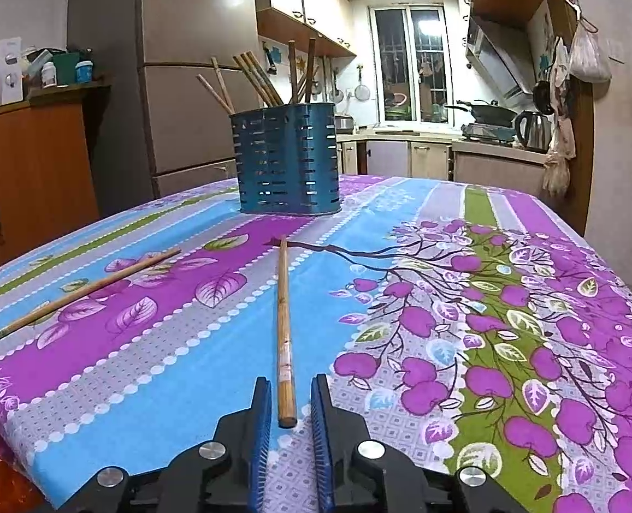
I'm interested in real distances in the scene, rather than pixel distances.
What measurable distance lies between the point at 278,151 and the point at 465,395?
1.156 feet

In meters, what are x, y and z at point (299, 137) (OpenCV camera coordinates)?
(-0.017, -0.142, 0.383)

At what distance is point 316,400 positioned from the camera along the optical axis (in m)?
0.106

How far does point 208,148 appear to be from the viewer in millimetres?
1034

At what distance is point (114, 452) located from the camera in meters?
0.094

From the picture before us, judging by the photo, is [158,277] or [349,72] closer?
[158,277]

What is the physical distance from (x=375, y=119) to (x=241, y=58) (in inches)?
125.00

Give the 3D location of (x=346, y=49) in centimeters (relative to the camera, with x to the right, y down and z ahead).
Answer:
(31.9, -194.8, 271.3)

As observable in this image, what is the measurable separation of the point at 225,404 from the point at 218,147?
1.084 meters

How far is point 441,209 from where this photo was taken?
416mm

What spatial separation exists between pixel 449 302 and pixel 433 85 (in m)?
3.516

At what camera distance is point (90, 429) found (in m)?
0.103

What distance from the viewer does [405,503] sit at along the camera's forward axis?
55 millimetres

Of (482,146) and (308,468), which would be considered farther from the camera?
(482,146)

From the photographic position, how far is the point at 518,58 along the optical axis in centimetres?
150.7

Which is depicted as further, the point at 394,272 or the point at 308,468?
the point at 394,272

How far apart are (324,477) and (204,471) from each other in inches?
1.23

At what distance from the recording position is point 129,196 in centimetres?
97.6

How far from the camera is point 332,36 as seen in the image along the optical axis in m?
2.382

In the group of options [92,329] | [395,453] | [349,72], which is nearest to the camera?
[395,453]

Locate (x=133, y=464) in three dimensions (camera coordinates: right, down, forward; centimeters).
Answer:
(-6.5, 7.3, 9.0)

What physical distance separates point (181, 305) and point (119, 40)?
1070 millimetres

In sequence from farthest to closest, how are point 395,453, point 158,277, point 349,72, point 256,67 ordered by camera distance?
1. point 349,72
2. point 256,67
3. point 158,277
4. point 395,453
